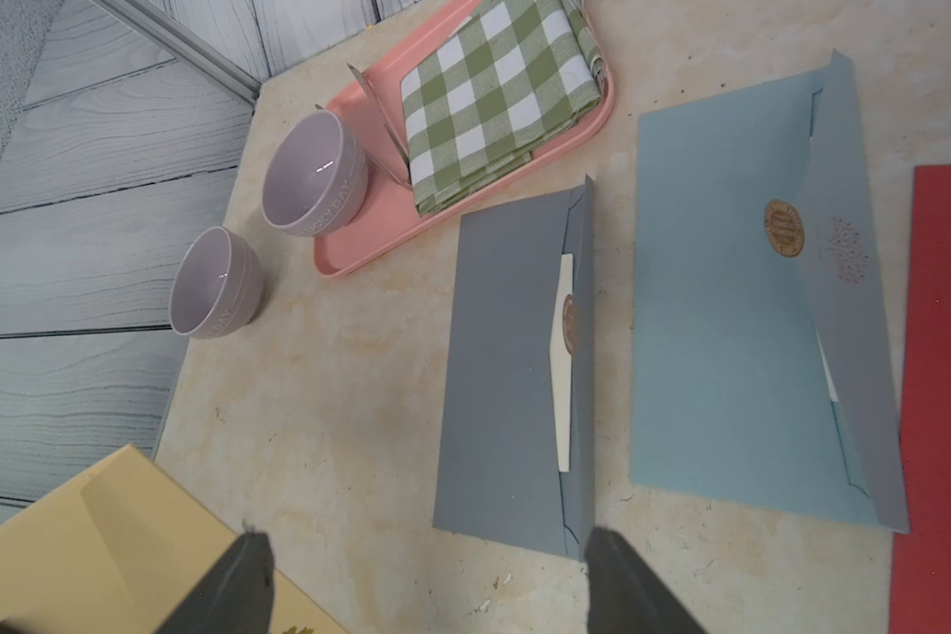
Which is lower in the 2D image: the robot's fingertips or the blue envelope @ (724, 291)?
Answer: The robot's fingertips.
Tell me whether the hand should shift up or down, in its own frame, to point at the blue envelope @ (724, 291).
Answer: Down.
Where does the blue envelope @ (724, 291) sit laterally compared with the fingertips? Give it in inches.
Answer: Right 6.3 in.
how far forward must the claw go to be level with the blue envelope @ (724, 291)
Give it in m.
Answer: 0.174 m.
